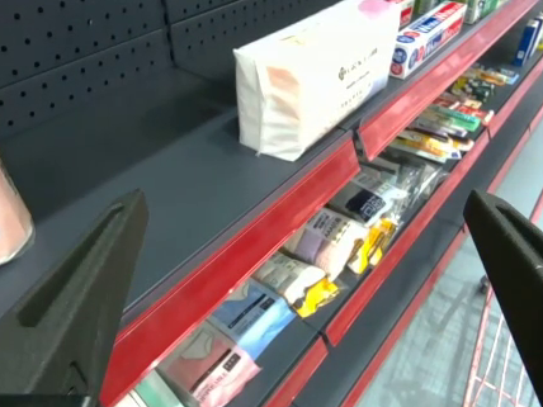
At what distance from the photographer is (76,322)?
0.082m

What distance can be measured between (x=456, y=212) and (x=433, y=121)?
44.2 cm

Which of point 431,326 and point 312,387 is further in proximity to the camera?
point 431,326

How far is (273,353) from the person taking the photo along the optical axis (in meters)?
0.722

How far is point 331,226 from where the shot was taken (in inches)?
33.19

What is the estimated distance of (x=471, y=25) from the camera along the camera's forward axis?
69.4 cm

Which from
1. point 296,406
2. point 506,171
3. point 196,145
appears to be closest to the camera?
point 196,145

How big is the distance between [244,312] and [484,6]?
67.5cm

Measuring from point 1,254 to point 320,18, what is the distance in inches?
14.69

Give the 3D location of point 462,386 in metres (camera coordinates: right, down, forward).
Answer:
(0.570, 0.545, 1.207)

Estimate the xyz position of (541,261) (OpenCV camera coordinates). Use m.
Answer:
(0.064, 0.014, 0.096)

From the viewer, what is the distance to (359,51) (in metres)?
0.415

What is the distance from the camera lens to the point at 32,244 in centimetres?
35.2

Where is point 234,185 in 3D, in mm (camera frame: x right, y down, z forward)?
(-35, -17, 392)

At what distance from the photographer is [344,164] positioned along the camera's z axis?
453 mm

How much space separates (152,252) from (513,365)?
132.2 centimetres

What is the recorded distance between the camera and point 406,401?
117.2 cm

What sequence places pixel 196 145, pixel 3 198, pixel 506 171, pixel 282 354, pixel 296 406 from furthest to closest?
pixel 506 171, pixel 296 406, pixel 282 354, pixel 196 145, pixel 3 198

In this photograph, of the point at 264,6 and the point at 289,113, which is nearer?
the point at 289,113

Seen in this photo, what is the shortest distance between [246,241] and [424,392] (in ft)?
3.580

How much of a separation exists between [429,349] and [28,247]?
124.7 cm

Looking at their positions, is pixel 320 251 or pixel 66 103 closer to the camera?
pixel 66 103

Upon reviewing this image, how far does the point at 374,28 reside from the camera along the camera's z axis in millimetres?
438
